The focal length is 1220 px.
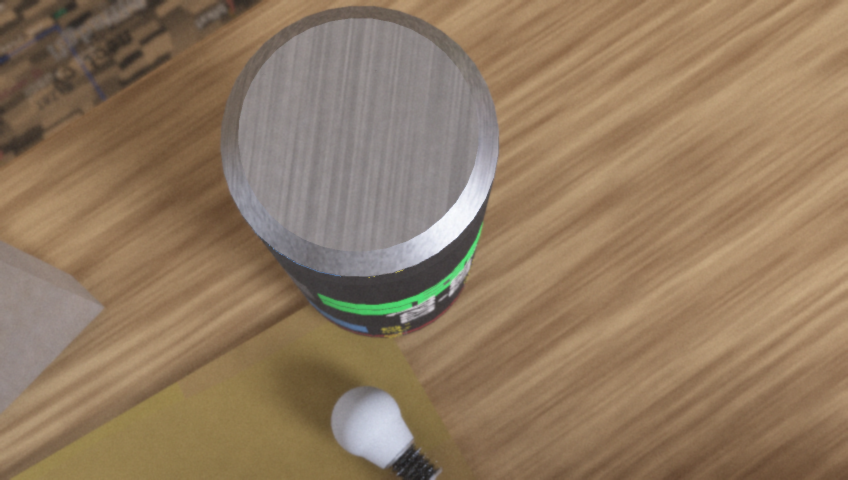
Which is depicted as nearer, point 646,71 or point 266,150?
point 266,150

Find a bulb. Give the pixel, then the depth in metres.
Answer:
[379,433], 0.332 metres

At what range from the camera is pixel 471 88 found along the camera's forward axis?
0.751 feet

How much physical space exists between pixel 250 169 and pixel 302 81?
0.02m

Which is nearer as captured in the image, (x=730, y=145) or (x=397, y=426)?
(x=397, y=426)

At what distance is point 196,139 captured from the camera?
0.37 metres

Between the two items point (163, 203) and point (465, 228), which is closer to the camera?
point (465, 228)

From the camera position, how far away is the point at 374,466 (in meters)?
0.35

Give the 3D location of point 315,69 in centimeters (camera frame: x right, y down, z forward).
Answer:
(-2.0, -3.2, 22.9)

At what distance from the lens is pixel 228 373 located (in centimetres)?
35.3

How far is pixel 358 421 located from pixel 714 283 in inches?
4.48

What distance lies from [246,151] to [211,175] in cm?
14.3

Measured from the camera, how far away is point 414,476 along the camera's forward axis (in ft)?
1.09

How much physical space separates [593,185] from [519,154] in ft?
0.08

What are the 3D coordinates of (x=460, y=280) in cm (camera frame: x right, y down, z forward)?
(0.9, 1.0, 31.0)

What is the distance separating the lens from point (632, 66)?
37.2cm

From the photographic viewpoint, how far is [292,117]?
0.747 feet

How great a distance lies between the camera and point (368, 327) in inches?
12.63
